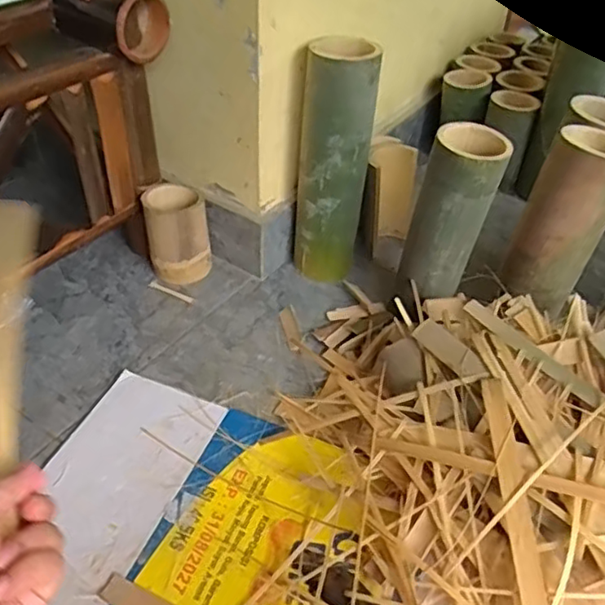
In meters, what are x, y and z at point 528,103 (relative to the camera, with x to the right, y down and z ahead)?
(0.402, -0.354, 1.073)

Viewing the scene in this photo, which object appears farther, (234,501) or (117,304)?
(117,304)

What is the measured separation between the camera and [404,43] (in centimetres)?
106.6

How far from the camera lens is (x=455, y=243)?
28.75 inches

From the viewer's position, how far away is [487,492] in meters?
0.566

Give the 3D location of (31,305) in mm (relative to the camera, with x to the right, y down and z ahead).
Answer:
(-374, 4, 834)

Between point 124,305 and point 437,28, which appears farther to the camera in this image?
point 437,28

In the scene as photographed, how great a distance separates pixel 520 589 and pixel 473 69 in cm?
94.5

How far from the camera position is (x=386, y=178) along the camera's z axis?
36.31 inches

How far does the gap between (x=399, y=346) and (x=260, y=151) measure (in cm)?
31.7

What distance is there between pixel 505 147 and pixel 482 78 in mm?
527

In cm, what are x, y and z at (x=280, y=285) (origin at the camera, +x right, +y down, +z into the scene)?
(-3.4, -2.5, 90.3)

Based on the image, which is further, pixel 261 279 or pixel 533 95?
pixel 533 95

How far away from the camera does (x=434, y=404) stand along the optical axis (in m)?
0.648

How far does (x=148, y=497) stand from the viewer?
2.080ft

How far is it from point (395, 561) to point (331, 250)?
45.0 cm

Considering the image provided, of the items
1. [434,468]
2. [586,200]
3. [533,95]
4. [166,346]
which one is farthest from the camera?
[533,95]

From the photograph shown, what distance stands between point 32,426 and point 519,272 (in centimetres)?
62.6

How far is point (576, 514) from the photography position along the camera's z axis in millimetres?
541

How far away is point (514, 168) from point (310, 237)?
46.6 cm

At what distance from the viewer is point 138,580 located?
0.569m

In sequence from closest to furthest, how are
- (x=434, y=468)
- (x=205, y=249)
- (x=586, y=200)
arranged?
(x=434, y=468)
(x=586, y=200)
(x=205, y=249)

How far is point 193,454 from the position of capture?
0.674m
